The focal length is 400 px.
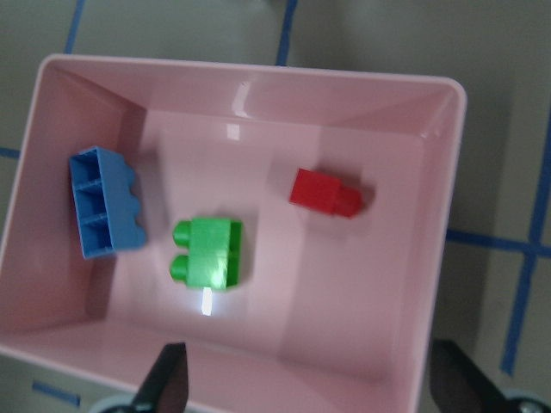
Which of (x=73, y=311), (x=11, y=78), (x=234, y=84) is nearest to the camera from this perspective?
(x=234, y=84)

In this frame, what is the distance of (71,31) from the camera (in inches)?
17.61

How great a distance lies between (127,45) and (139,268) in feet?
0.780

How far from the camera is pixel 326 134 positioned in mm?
365

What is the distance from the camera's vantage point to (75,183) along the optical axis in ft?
1.175

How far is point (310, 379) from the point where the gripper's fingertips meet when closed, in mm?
194

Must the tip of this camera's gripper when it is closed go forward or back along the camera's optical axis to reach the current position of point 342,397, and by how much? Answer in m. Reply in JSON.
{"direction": "forward", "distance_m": 0.148}

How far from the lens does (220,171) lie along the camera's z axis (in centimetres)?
38.6

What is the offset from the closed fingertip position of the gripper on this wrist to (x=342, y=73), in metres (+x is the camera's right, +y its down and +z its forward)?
(0.031, -0.145, 0.104)

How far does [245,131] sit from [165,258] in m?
0.147

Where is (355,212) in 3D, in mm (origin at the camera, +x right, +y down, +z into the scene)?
(68, 5, 349)

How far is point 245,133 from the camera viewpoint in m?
0.384

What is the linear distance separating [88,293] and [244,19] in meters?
0.316

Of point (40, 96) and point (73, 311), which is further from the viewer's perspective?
point (73, 311)

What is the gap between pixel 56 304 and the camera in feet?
1.203

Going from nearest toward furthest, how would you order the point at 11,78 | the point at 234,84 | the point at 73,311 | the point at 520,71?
the point at 234,84, the point at 520,71, the point at 73,311, the point at 11,78

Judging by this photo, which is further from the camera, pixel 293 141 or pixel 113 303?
pixel 113 303

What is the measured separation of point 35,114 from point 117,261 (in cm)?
15.8

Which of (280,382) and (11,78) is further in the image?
(11,78)

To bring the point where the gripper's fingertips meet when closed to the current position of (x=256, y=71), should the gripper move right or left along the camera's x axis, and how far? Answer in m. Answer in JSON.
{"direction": "left", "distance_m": 0.026}

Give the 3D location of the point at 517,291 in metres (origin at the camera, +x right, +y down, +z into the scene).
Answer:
(0.193, 0.068, 0.320)

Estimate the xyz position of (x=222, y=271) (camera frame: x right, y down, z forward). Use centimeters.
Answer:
(-4.7, 5.6, 34.2)

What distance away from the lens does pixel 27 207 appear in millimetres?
327

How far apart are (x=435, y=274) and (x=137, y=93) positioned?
29.1 centimetres

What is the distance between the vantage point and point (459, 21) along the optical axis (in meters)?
0.347

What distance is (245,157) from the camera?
0.381 meters

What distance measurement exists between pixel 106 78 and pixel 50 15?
19.8 centimetres
